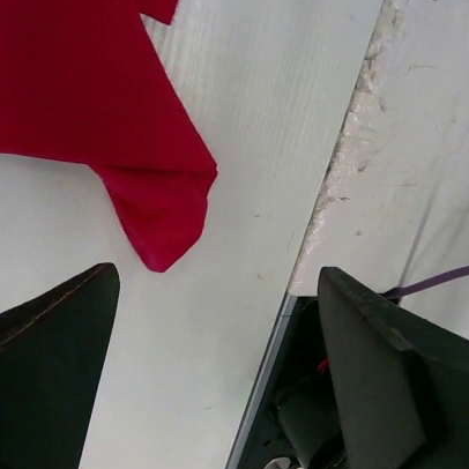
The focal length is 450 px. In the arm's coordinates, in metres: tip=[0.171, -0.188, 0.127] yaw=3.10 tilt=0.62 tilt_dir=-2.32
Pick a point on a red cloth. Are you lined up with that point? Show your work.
Red cloth: pixel (12, 44)
Where the gripper would land, going straight down: (142, 183)
Offset right in the picture ≈ -0.050 m
Offset up in the picture ≈ 0.068 m
Picture right, in the arm's axes = (cos(yaw), sin(yaw)) = (cos(3.10), sin(3.10)) = (-0.999, 0.042)
Picture up, in the arm's axes = (-sin(yaw), cos(yaw)) = (-0.042, -0.999)
Move = offset right * picture right + offset up * picture up = -0.050 * (-0.999, 0.042) + 0.068 * (-0.042, -0.999) = (0.047, -0.070) m
Goal = tip + move = (0.171, -0.188) + (0.047, -0.070) = (0.218, -0.258) m
Distance to move = sqrt(0.047^2 + (-0.070)^2) = 0.084 m
Lined up (within 0.02 m)? 0.084 >= 0.02, so no
